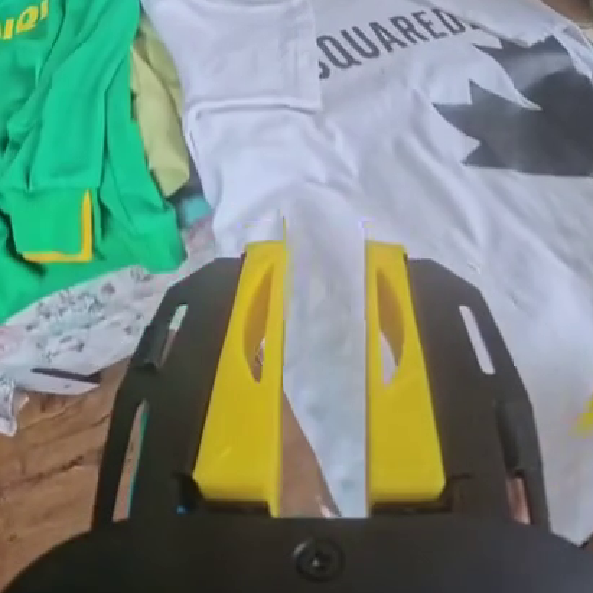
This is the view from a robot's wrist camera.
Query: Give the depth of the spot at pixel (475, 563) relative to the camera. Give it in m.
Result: 0.05 m
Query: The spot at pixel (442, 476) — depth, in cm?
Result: 6 cm
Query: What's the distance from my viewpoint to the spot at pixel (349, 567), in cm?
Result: 5 cm
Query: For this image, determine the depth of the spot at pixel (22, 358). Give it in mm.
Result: 697 mm
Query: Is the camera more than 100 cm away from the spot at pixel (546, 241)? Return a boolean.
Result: false
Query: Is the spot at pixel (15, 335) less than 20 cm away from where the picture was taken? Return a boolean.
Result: false
